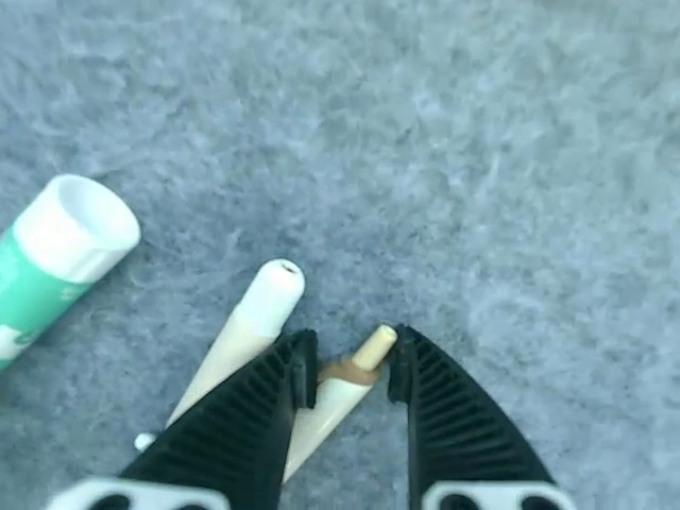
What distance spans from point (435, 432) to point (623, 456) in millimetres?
72

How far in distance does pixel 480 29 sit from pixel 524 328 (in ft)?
0.22

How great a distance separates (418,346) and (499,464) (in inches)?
1.35

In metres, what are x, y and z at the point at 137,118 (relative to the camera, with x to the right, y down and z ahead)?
(-0.045, -0.029, 0.101)

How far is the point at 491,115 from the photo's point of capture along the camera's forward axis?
9.9 centimetres

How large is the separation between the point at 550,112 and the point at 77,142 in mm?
100

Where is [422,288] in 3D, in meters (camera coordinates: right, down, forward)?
(0.017, 0.008, 0.113)

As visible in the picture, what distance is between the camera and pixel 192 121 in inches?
3.97

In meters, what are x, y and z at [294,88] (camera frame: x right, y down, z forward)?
(-0.012, -0.034, 0.098)

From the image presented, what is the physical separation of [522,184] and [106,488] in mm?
94

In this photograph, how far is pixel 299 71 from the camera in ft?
0.32

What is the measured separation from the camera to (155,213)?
10.8cm

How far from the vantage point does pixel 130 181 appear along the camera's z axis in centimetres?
10.6

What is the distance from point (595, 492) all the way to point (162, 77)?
0.15 meters

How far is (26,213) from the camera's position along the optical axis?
95mm

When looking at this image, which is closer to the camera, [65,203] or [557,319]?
[65,203]

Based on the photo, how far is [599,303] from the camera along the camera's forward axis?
113 millimetres

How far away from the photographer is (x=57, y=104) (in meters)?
0.10

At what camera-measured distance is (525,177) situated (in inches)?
4.06
